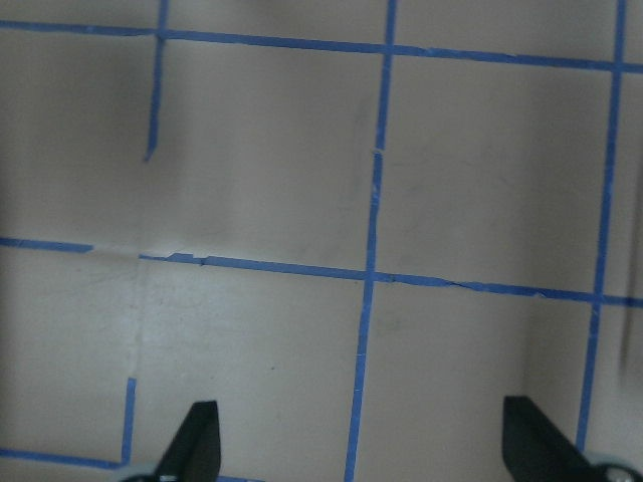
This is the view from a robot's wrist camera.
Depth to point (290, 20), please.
About 49.3 cm.

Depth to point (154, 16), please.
About 49.9 cm.

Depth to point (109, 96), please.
About 50.4 cm.

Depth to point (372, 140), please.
About 49.2 cm.

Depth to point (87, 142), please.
About 50.6 cm.

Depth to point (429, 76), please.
About 48.8 cm.

